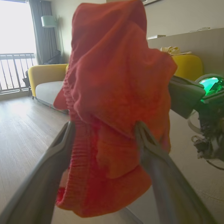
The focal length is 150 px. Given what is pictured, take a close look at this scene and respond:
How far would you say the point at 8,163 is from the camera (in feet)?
3.432

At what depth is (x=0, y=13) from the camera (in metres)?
2.707

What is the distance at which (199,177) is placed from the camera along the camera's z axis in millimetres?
395

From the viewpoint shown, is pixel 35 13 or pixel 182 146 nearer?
pixel 182 146

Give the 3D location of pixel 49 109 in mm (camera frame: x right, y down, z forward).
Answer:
(-859, -29, 2099)

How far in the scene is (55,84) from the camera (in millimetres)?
2117

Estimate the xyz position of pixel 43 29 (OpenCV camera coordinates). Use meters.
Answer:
(-1.417, -1.723, 3.075)

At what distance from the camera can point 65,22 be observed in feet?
9.559

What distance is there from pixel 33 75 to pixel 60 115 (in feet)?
3.509

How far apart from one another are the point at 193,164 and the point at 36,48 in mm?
3519

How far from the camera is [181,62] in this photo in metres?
1.237

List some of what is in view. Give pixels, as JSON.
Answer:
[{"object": "yellow sofa", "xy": [48, 81]}, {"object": "fabric", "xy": [116, 78]}]

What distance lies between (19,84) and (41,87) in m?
1.286

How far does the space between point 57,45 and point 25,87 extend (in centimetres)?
113.8

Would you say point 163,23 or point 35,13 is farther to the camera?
point 35,13

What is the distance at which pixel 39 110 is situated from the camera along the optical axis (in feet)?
6.929

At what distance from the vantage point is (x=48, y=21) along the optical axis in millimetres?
2962

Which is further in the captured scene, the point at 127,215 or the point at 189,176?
the point at 127,215
